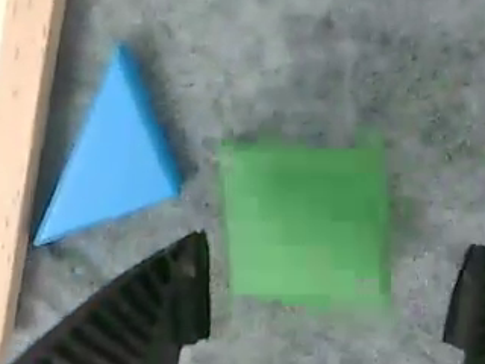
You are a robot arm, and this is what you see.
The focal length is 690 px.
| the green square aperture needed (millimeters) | 34 |
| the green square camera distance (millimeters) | 145 |
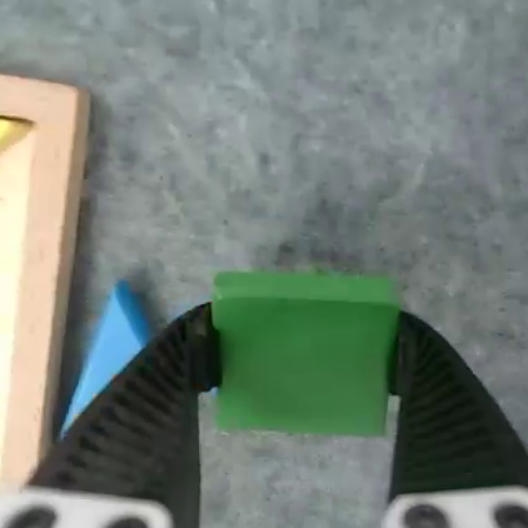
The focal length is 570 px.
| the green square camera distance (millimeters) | 115 |
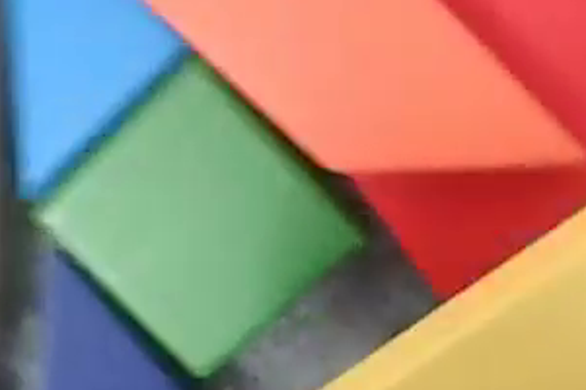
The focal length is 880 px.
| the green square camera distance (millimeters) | 126 |
